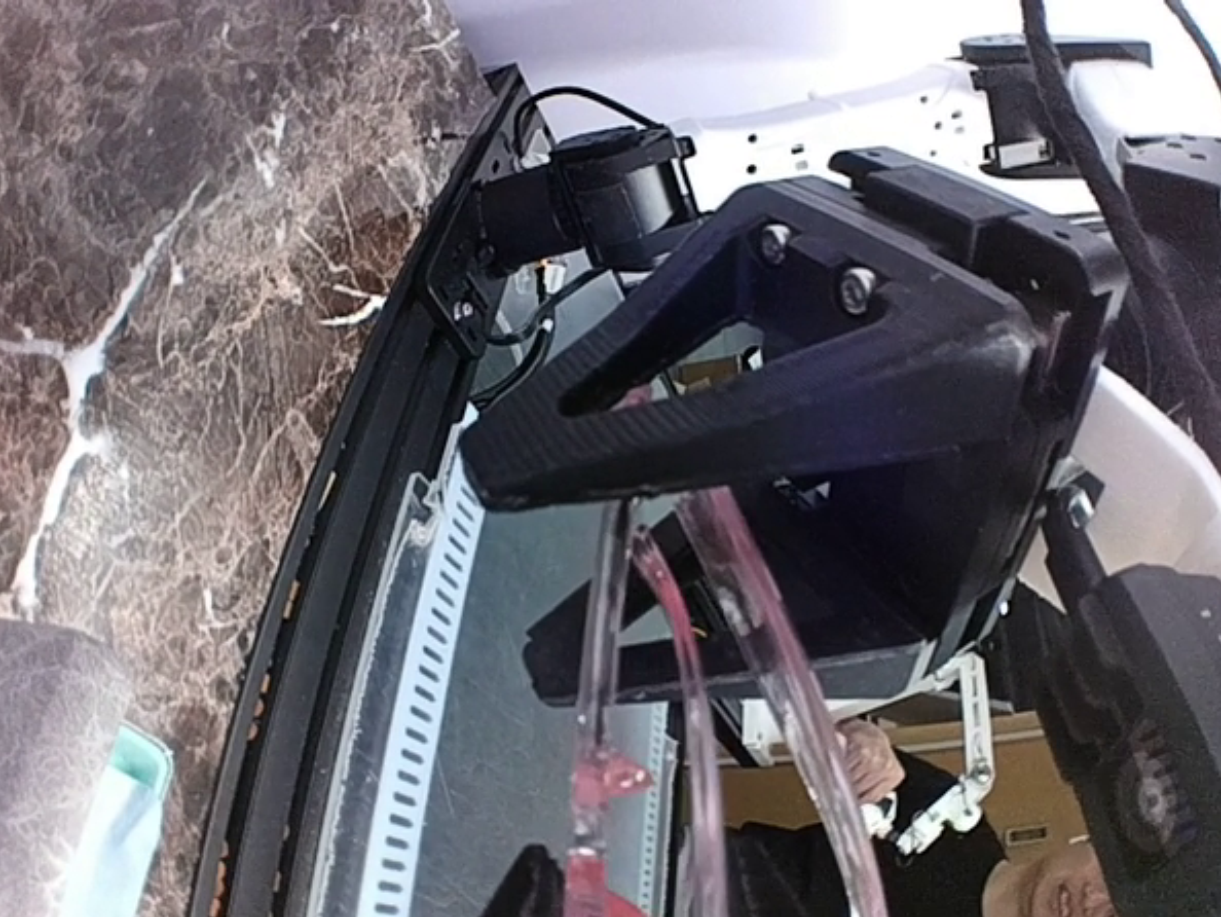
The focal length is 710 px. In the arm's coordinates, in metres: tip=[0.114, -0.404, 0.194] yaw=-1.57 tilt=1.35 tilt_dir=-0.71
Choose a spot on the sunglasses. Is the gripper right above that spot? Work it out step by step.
Sunglasses: pixel (683, 658)
Where the gripper would land: (640, 870)
Offset right in the picture ≈ 0.018 m
Offset up in the picture ≈ 0.035 m
Picture right, in the arm's axes = (cos(yaw), sin(yaw)) = (cos(-1.57), sin(-1.57)) = (0.001, -1.000)
Picture up, in the arm's axes = (-sin(yaw), cos(yaw)) = (1.000, 0.001)
Move = offset right * picture right + offset up * picture up = 0.018 * (0.001, -1.000) + 0.035 * (1.000, 0.001) = (0.035, -0.018) m
New position = tip + move = (0.114, -0.404) + (0.035, -0.018) = (0.149, -0.422) m
Distance to move = sqrt(0.035^2 + (-0.018)^2) = 0.039 m
Lined up (within 0.02 m)? 0.039 >= 0.02, so no
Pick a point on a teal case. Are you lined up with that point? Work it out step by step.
Teal case: pixel (130, 802)
Where the gripper would land: (640, 870)
Offset right in the picture ≈ 0.023 m, ignoring height (the point only appears left of the landing spot because of the viewpoint)
Offset up in the picture ≈ -0.006 m, ignoring height (the point only appears above the landing spot because of the viewpoint)
Picture right, in the arm's axes = (cos(yaw), sin(yaw)) = (cos(-1.57), sin(-1.57)) = (0.001, -1.000)
Picture up, in the arm's axes = (-sin(yaw), cos(yaw)) = (1.000, 0.001)
Move = offset right * picture right + offset up * picture up = 0.023 * (0.001, -1.000) + (-0.006) * (1.000, 0.001) = (-0.006, -0.023) m
New position = tip + move = (0.114, -0.404) + (-0.006, -0.023) = (0.108, -0.427) m
Distance to move = sqrt((-0.006)^2 + (-0.023)^2) = 0.024 m
Lined up (within 0.02 m)? 0.024 >= 0.02, so no
